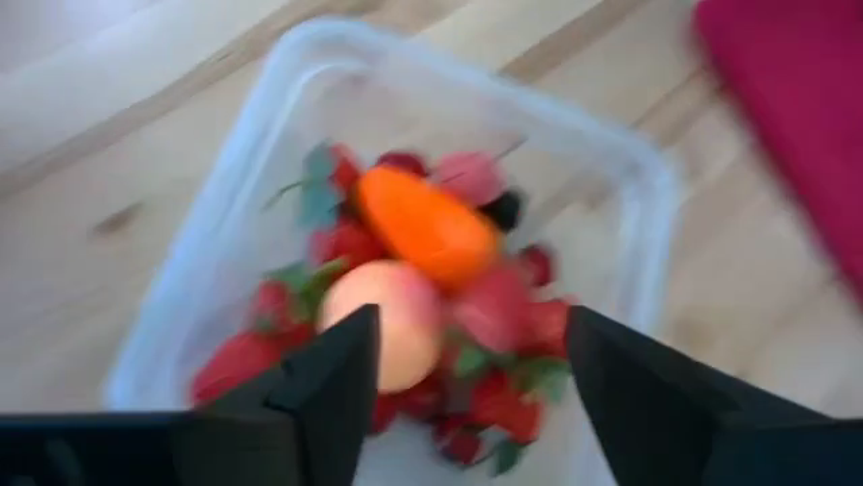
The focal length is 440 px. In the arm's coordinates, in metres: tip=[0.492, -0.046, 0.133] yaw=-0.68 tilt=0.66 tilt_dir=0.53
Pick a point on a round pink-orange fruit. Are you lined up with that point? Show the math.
Round pink-orange fruit: pixel (391, 317)
Spot straight below the gripper: (405, 341)
Offset right in the image ≈ -0.006 m
Offset up in the image ≈ 0.011 m
Image right, in the arm's axes = (cos(yaw), sin(yaw)) = (cos(-0.68), sin(-0.68)) = (0.778, -0.629)
Image up, in the arm's axes = (-sin(yaw), cos(yaw)) = (0.629, 0.778)
Move = offset right · image right + offset up · image up = -0.006 · (0.778, -0.629) + 0.011 · (0.629, 0.778) = (0.002, 0.012) m
Target = tip + move = (0.492, -0.046) + (0.002, 0.012) = (0.494, -0.034) m
Distance to move = √(0.002² + 0.012²) = 0.012 m
Lined up (within 0.02 m)? 0.012 < 0.02, so yes
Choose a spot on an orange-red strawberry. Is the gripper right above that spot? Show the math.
Orange-red strawberry: pixel (353, 243)
Spot straight below the gripper: (405, 341)
Offset right in the image ≈ -0.023 m
Offset up in the image ≈ 0.047 m
Image right, in the arm's axes = (cos(yaw), sin(yaw)) = (cos(-0.68), sin(-0.68)) = (0.778, -0.629)
Image up, in the arm's axes = (-sin(yaw), cos(yaw)) = (0.629, 0.778)
Move = offset right · image right + offset up · image up = -0.023 · (0.778, -0.629) + 0.047 · (0.629, 0.778) = (0.012, 0.051) m
Target = tip + move = (0.492, -0.046) + (0.012, 0.051) = (0.504, 0.005) m
Distance to move = √(0.012² + 0.051²) = 0.052 m
Lined up (within 0.02 m)? 0.052 ≥ 0.02, so no
